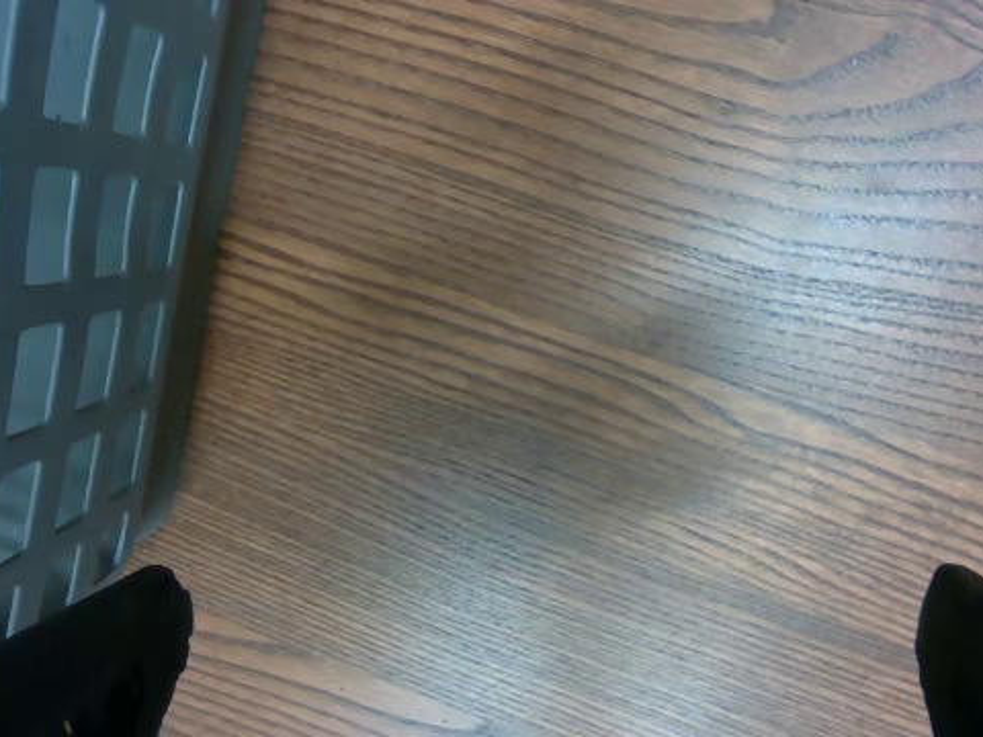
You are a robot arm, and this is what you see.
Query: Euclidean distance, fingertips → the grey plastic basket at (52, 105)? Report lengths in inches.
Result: 5.9 inches.
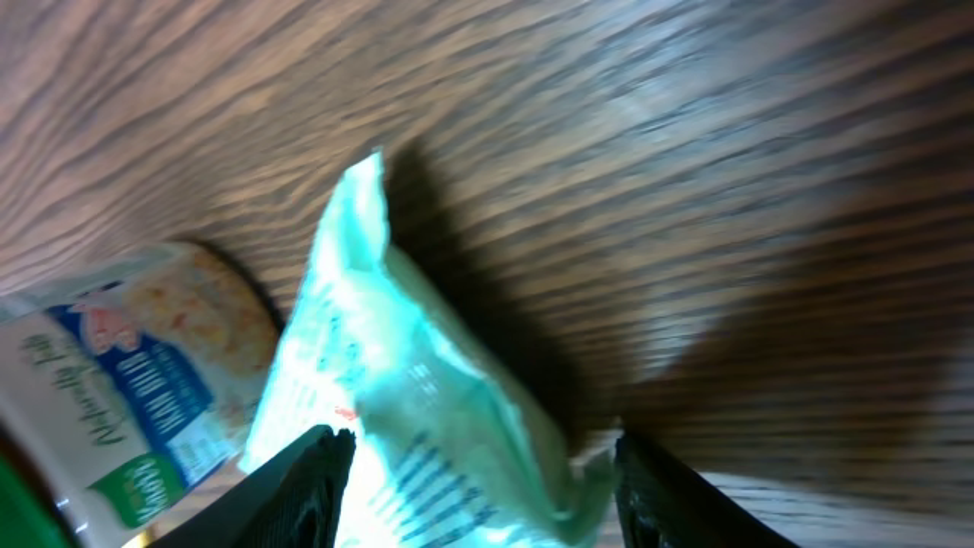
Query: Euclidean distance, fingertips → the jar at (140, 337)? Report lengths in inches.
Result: 3.3 inches.
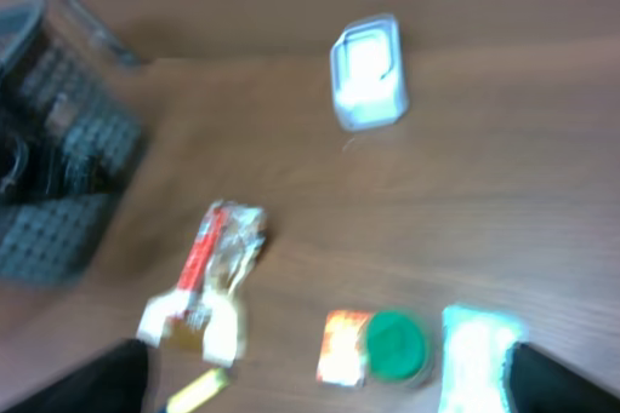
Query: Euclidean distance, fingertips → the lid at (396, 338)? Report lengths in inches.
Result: 11.6 inches.
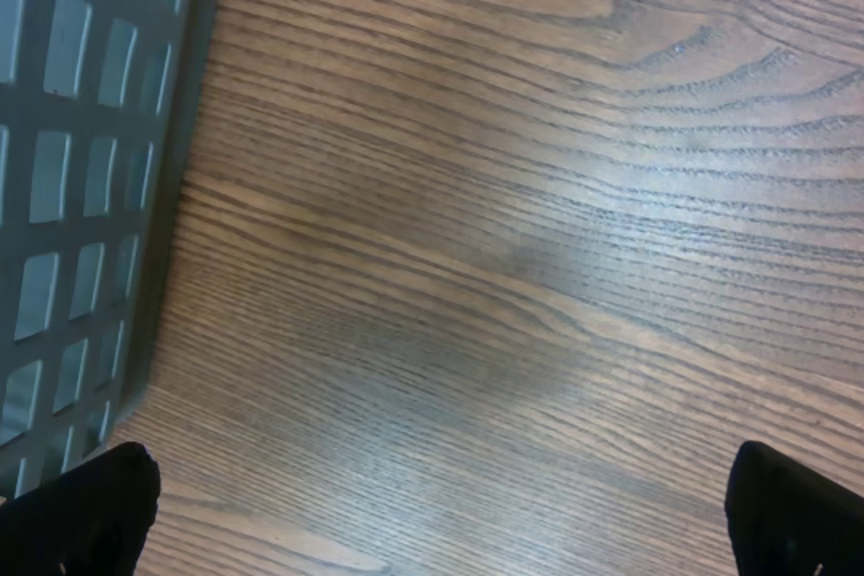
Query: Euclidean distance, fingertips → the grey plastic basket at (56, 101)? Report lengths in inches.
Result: 5.5 inches.
